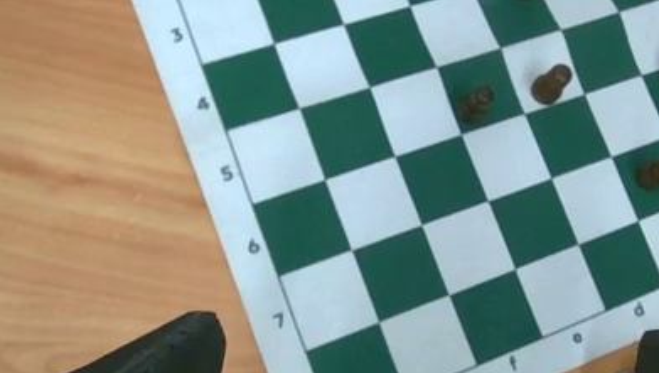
Input: Camera distance of pixel 622,59? Report lengths in millimetres. Return JSON.
Output: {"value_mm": 389}
Input: Estimate the distance between the camera and pixel 573,275. Report lengths in millimetres. Return JSON.
Output: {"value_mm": 356}
Input: What's the length of the vector from pixel 627,200 to pixel 221,51? Report lengths in millimetres. Return JSON.
Output: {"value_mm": 221}
Input: what is distance of pixel 290,368 to the camera
Report lengths in millimetres. Return JSON.
Output: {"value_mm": 336}
